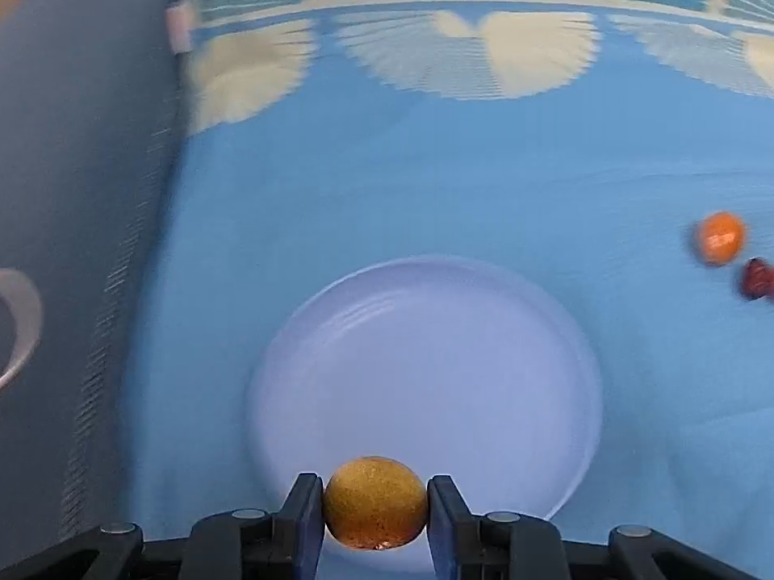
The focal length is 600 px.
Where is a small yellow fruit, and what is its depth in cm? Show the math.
Location: (375, 502)
Opposite edges: (375, 456), (375, 549)
Apparent size = 549 − 456 = 93 px
Real size ≈ 2.2 cm
Distance from the camera = focal length × real size ÷ apparent size = 600 × 2.2 ÷ 93 = 14.2 cm
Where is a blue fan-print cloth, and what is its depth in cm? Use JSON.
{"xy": [554, 134], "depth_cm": 48.4}
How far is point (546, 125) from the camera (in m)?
0.492
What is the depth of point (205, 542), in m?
0.092
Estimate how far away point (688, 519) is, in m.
0.304
